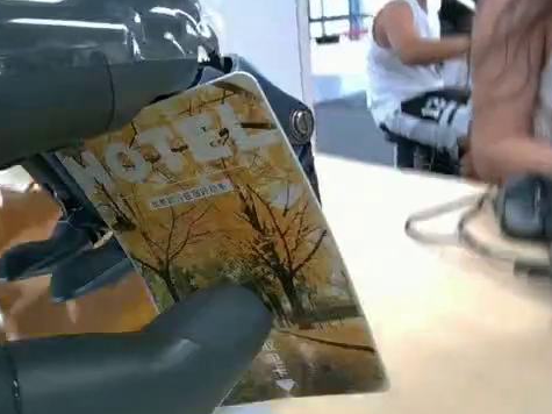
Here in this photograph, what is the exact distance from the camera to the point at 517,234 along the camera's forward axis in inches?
15.47

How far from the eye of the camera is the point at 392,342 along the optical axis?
278 millimetres

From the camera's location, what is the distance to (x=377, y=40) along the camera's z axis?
6.475 ft

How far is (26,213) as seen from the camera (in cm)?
36.0

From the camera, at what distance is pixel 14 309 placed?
26.4 cm

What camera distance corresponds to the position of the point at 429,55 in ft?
6.185

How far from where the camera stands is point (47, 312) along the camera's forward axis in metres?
0.261

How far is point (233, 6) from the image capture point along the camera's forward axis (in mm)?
586
